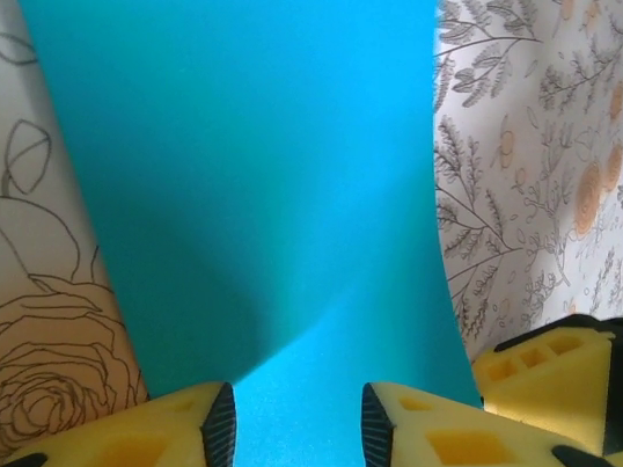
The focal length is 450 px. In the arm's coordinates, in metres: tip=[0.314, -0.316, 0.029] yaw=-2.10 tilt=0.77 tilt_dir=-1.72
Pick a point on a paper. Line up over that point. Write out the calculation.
Paper: at (251, 155)
Spot straight below the gripper: (264, 382)
Error right in the picture ~ -0.003 m
Error up in the picture ~ 0.050 m
Picture right, in the arm's axes = (cos(yaw), sin(yaw)) = (cos(-2.10), sin(-2.10)) = (-0.505, -0.863)
Picture up, in the arm's axes = (-sin(yaw), cos(yaw)) = (0.863, -0.505)
Move = error right * picture right + error up * picture up = -0.003 * (-0.505, -0.863) + 0.050 * (0.863, -0.505) = (0.045, -0.023) m
Goal = tip + move = (0.314, -0.316) + (0.045, -0.023) = (0.359, -0.339) m
Distance to move = sqrt(0.045**2 + (-0.023)**2) = 0.051 m
Lined up already (within 0.02 m)? 0.051 >= 0.02, so no
